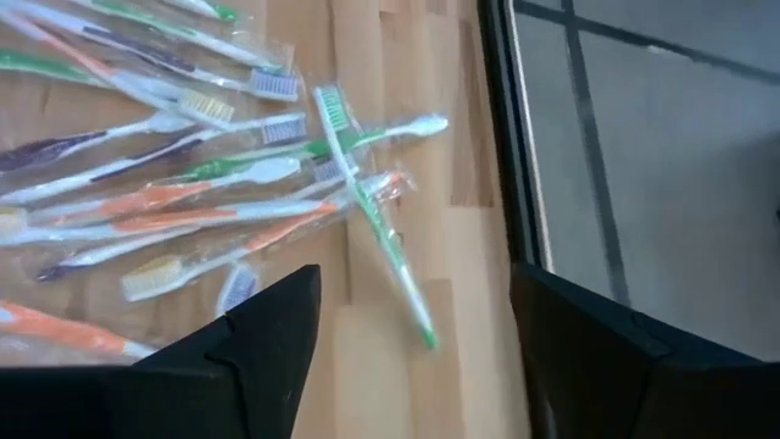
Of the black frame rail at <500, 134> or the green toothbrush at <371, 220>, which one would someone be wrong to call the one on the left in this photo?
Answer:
The black frame rail
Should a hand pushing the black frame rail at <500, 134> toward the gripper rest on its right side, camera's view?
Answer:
Yes
